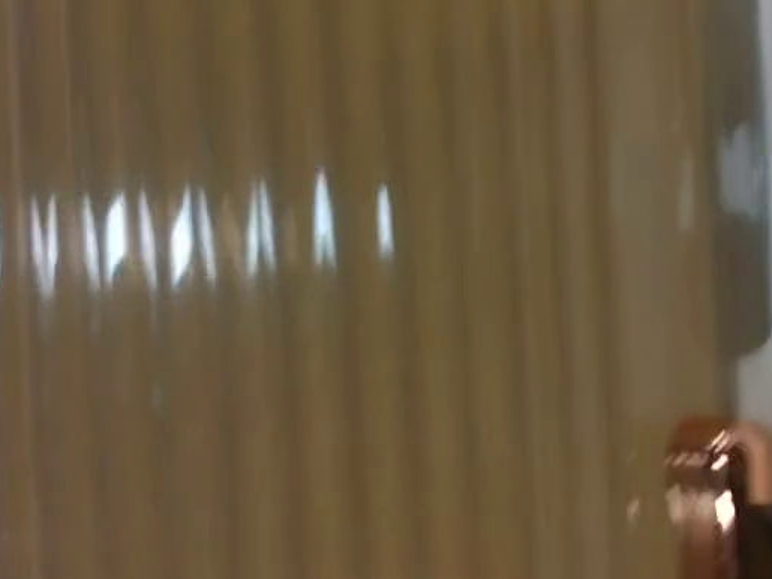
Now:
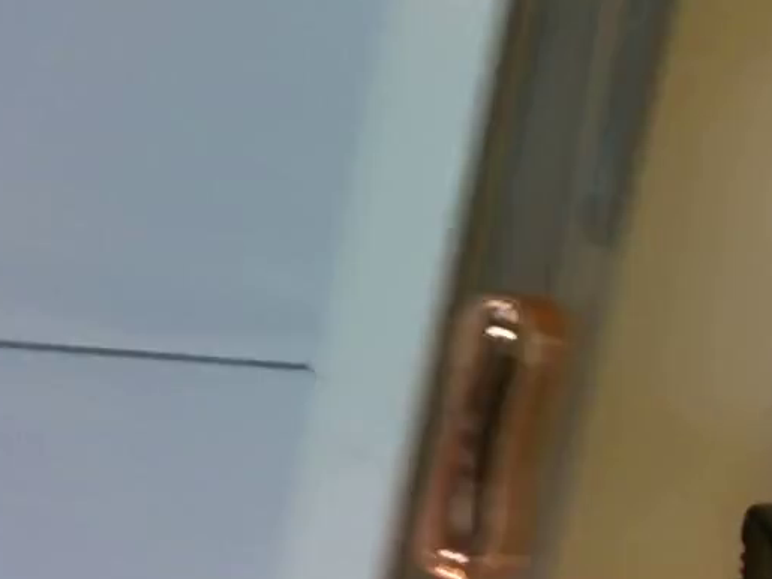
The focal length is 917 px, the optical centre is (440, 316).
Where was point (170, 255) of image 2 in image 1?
out of view
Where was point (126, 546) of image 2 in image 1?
out of view
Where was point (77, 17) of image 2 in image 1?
out of view
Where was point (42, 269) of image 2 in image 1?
out of view
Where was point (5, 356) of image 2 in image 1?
out of view
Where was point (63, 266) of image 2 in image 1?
out of view
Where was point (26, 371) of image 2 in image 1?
out of view
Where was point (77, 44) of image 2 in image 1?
out of view
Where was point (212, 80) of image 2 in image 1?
out of view
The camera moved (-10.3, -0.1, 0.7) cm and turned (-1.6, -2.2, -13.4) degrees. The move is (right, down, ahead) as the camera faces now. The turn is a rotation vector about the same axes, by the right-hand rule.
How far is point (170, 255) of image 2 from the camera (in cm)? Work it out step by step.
In image 1: out of view, so can't triangulate
Depth by eye ≈ 42.2 cm
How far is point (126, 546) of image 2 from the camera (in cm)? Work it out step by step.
In image 1: out of view, so can't triangulate
Depth by eye ≈ 45.0 cm
